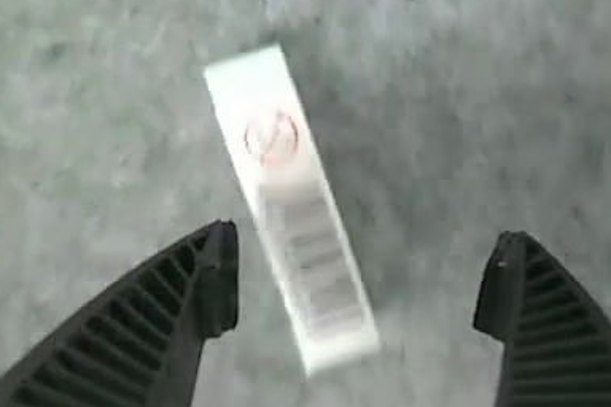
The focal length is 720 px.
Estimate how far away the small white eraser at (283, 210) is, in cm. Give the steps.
True span ~ 1.5 cm
Opposite edges: (254, 221), (331, 195)
Span in the image = sqrt((331 - 254)**2 + (221 - 195)**2) = 81 px
Distance from the camera = focal length * true span / span in the image = 720 * 1.5 / 81 = 13.3 cm
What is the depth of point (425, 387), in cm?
14.9
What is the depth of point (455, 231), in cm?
14.9
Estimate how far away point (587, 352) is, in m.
0.10
